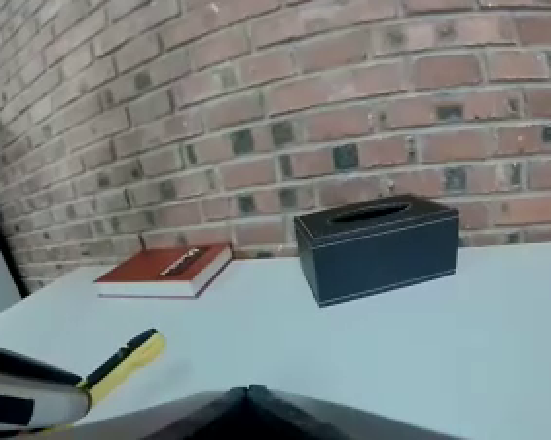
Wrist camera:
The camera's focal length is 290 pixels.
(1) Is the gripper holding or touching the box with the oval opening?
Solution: No, the box sits on the table, clear of the gripper.
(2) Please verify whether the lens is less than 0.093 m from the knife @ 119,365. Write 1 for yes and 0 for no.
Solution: 0
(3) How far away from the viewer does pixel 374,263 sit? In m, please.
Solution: 0.358 m
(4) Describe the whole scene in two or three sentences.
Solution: A white tabletop stands against a brick wall, with a thick red-covered book on the left and a black box with an oval opening in its top on the right. A yellow and black handheld tool is at the lower left. Parts of the gripper show along the bottom and lower-left edges.
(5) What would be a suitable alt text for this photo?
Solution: Gripper's view of a white table with a red book, a black tissue-style box and a yellow and black tool in front of a brick wall.
